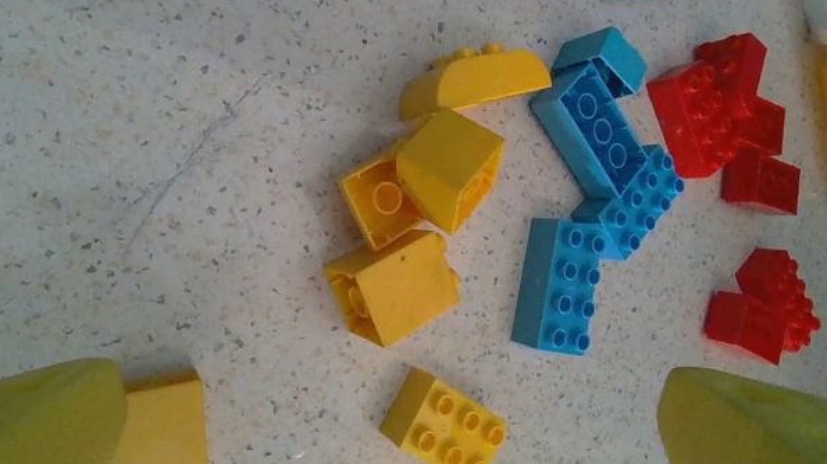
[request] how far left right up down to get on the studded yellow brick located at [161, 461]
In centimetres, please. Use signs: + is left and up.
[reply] 7.6, -8.9
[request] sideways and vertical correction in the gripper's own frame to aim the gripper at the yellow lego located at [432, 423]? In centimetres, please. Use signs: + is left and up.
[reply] -1.8, -11.5
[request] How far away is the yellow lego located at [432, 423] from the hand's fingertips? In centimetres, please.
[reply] 14.7
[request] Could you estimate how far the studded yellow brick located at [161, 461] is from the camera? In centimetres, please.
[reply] 18.0
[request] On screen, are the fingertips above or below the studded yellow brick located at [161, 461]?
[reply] above
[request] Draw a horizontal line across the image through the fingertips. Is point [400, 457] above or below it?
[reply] below
